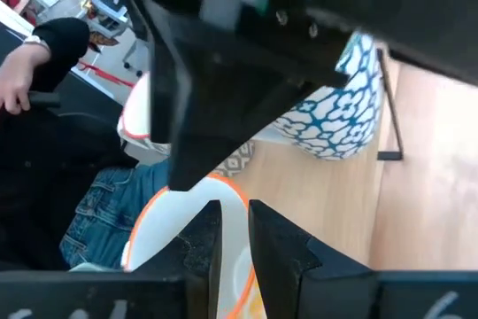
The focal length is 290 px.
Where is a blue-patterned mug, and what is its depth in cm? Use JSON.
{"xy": [329, 124], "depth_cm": 17.9}
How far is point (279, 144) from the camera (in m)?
0.273
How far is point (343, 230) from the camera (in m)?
0.205
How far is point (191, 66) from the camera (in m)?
0.088
